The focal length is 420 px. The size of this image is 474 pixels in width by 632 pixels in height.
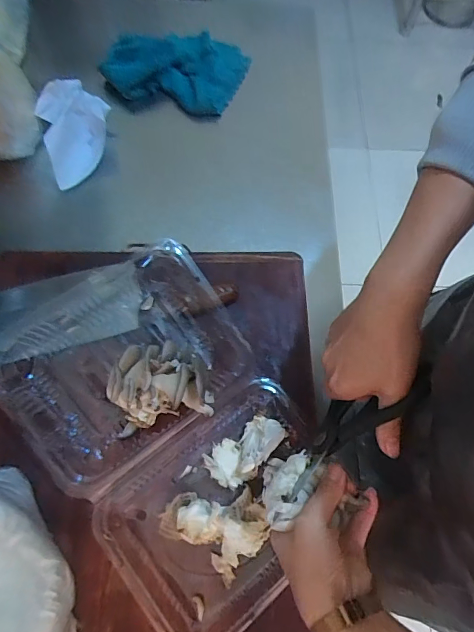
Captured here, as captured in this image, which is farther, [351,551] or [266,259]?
[266,259]

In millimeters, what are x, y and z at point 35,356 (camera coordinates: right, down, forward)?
(-210, 43, 436)

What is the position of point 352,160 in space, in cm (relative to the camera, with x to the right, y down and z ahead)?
(44.7, -60.4, 161.9)

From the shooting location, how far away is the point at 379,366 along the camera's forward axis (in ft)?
1.063

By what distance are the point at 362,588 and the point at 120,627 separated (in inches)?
9.74

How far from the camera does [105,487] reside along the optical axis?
397 mm

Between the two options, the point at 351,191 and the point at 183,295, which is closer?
the point at 183,295

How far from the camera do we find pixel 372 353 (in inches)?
12.87

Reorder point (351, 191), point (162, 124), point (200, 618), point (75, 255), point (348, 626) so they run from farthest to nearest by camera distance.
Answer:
point (351, 191) > point (162, 124) > point (75, 255) > point (200, 618) > point (348, 626)

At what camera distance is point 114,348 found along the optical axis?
0.467 metres

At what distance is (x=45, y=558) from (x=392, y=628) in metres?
0.264

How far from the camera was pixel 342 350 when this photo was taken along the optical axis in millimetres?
348

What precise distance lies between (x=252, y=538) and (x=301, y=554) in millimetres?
94

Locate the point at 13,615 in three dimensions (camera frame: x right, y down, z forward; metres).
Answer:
(-0.190, 0.255, 0.355)

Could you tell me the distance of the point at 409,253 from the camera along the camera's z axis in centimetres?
31.5

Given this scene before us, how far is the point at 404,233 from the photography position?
33.0 cm

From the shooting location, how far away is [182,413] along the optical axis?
0.422 meters

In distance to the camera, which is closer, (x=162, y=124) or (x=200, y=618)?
(x=200, y=618)

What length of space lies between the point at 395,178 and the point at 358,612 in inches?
65.90

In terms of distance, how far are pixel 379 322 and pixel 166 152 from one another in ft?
1.498

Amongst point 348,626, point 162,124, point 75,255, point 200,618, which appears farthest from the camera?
point 162,124

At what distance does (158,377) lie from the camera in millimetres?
398

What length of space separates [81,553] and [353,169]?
1.597 meters
